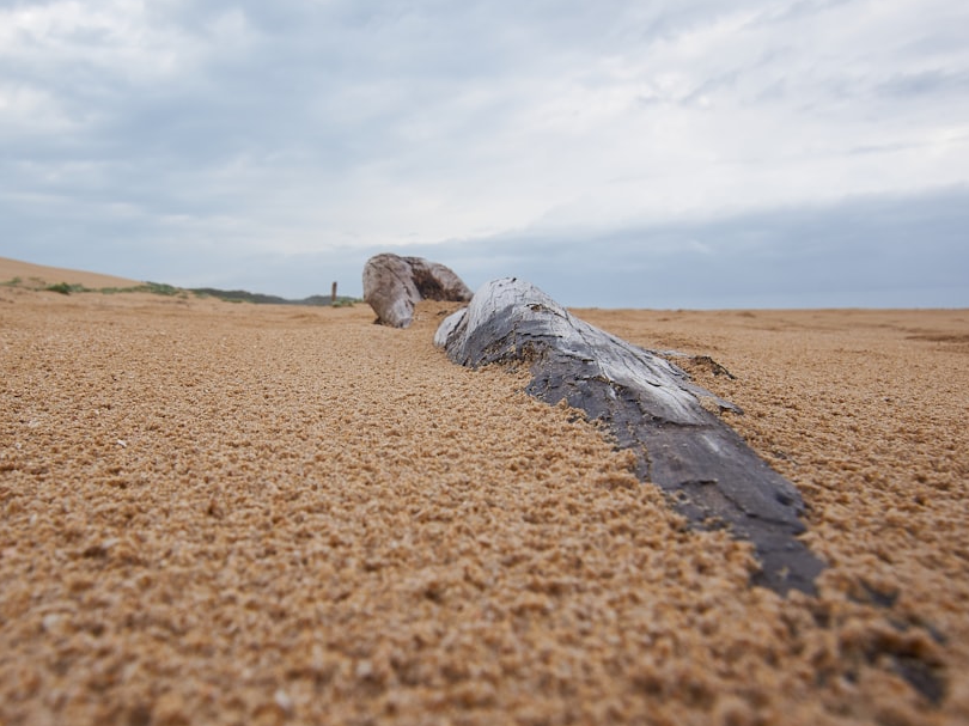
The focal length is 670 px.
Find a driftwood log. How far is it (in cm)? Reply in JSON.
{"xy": [640, 422], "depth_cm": 89.6}
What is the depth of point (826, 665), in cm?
66.5
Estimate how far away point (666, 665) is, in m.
0.669
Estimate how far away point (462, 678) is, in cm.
66.7
